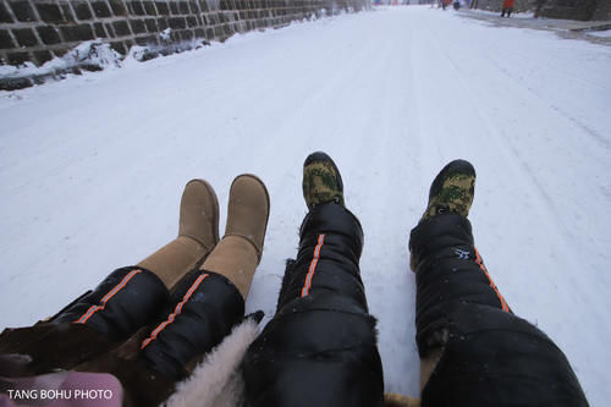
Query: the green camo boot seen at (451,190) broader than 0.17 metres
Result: no
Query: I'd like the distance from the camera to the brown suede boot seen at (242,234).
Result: approximately 0.822 metres
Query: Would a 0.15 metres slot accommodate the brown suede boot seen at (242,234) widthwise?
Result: yes
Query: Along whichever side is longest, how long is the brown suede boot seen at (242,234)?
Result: approximately 0.297 metres
